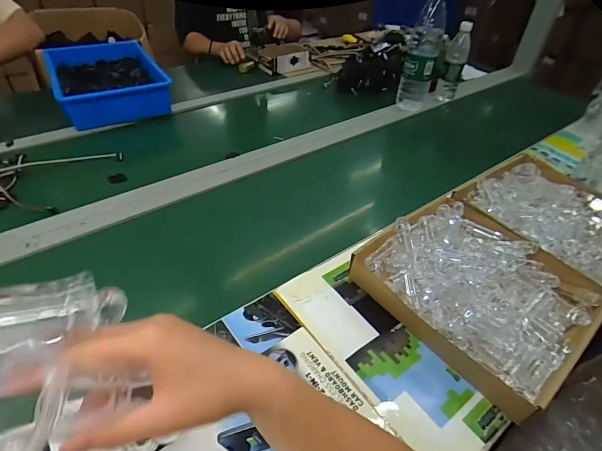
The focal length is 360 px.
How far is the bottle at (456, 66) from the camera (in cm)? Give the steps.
Edge pixels: (465, 20), (445, 101)
True size ≈ 27.1 cm
Size in the image = sqrt((465 - 445)^2 + (101 - 20)^2) = 83 px
Depth = focal length * true size / size in the image = 360 * 27.1 / 83 = 117.5 cm
